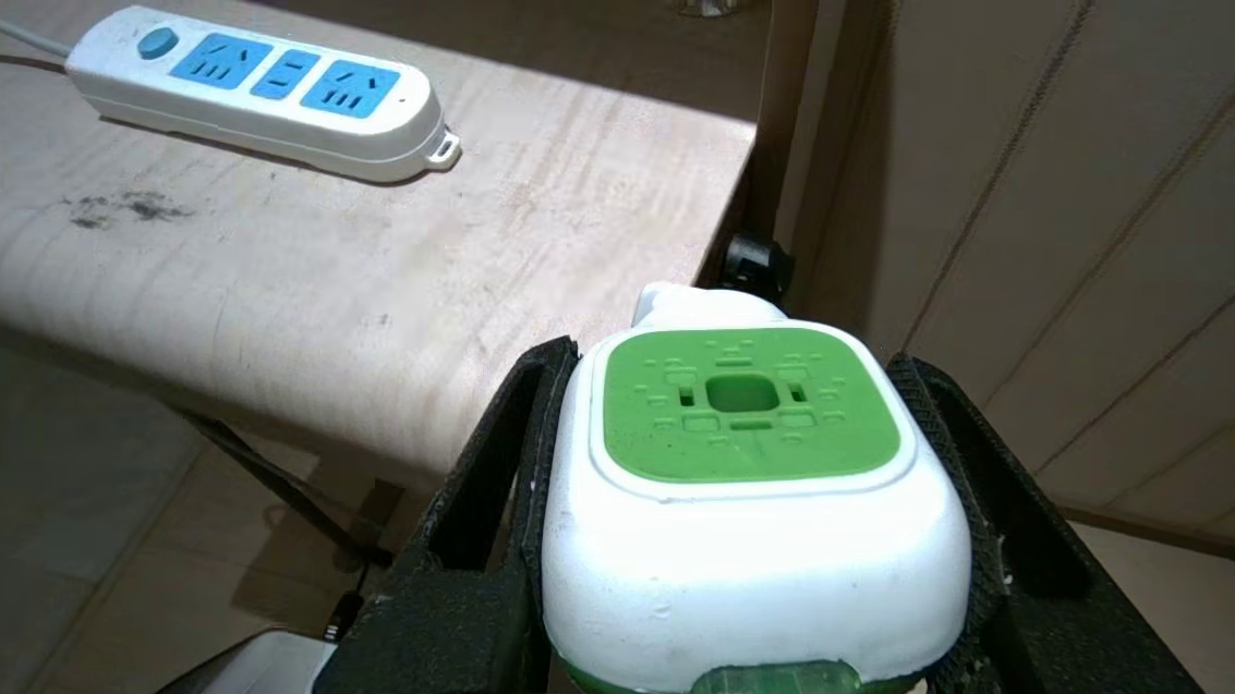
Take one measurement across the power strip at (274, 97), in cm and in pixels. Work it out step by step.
Actual size ≈ 16.3 cm
Opposite edges: (70, 53), (456, 137)
Apparent size = √((456 − 70)² + (137 − 53)²) = 395 px
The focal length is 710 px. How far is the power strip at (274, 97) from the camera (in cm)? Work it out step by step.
Distance from the camera = focal length × actual size / apparent size = 710 × 16.3 / 395 = 29.3 cm
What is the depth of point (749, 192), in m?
0.334
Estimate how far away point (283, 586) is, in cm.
89.1
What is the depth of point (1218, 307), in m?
0.548
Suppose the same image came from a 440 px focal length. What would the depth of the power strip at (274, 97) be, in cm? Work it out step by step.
Distance from the camera = focal length × actual size / apparent size = 440 × 16.3 / 395 = 18.2 cm
